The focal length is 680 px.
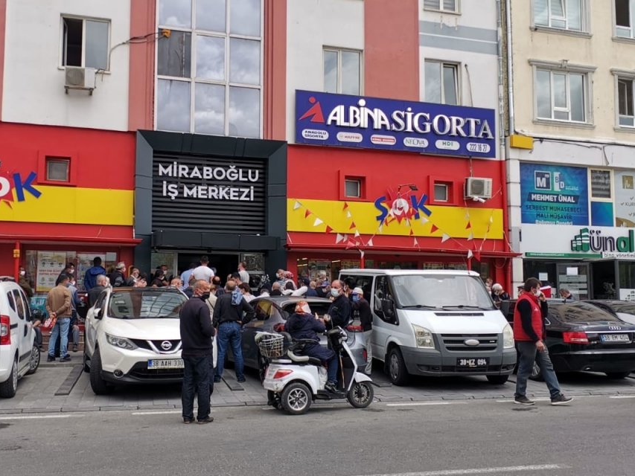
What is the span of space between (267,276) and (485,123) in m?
8.40

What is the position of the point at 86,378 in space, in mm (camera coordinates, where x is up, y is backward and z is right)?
(-2465, -11578, -4024)

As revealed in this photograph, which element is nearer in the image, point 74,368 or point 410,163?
point 74,368

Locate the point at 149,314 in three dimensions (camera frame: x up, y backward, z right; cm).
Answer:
(-121, -1057, -266)

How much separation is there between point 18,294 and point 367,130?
1152cm

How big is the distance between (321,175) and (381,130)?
2297 millimetres

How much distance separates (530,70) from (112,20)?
12785mm

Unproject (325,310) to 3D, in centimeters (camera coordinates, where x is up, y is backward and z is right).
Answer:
(-131, -1235, 14)

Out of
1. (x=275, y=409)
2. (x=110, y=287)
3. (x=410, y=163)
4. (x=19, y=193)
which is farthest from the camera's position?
(x=410, y=163)

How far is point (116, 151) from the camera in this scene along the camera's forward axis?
1719 centimetres

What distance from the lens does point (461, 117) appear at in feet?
68.3

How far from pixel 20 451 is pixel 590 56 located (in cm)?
2154

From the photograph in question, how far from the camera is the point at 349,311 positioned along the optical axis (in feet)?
37.1

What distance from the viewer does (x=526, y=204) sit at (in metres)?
21.4

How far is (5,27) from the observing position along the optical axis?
1651 cm

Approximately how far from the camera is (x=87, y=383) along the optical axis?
441 inches

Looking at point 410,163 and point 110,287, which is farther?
point 410,163

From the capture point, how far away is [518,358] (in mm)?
11207

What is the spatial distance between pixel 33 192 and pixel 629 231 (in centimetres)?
1798

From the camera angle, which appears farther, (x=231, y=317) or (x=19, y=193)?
(x=19, y=193)

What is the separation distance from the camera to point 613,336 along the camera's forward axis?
12017mm

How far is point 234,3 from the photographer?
18.9m

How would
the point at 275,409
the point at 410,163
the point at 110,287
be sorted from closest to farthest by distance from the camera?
the point at 275,409, the point at 110,287, the point at 410,163
